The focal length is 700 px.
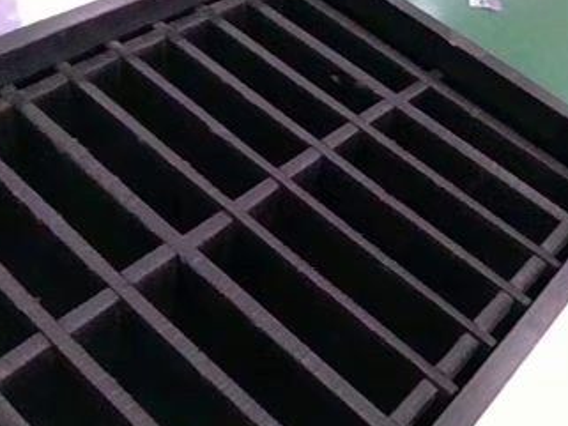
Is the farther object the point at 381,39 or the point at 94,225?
the point at 381,39

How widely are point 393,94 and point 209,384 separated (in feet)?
0.83

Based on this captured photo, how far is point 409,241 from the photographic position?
1.334 feet

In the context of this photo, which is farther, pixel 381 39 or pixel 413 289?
pixel 381 39

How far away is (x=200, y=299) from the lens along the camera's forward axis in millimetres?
359

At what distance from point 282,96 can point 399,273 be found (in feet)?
0.53

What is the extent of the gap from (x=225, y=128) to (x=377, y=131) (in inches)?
3.91

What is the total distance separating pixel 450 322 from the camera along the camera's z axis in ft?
1.19

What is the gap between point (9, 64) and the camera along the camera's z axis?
401 millimetres

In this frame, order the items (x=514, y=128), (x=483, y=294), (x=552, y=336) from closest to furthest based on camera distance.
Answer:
1. (x=483, y=294)
2. (x=514, y=128)
3. (x=552, y=336)

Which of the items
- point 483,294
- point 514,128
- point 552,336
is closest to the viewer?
point 483,294

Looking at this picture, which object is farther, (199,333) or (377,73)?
(377,73)

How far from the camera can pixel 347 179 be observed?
41.9 cm

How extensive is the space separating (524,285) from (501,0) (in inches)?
85.99

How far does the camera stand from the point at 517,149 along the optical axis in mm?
467

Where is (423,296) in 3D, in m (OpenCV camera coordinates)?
(0.074, 0.044, 0.366)

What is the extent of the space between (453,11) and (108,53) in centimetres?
199.8

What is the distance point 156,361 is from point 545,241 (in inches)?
9.38

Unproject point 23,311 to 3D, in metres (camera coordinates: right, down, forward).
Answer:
(-0.119, 0.046, 0.316)

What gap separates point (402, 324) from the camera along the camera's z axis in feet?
1.25

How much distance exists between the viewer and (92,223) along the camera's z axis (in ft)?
1.30

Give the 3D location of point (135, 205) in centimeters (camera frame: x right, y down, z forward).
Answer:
(-7.9, -0.3, 36.9)

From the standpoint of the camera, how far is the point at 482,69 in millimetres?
480
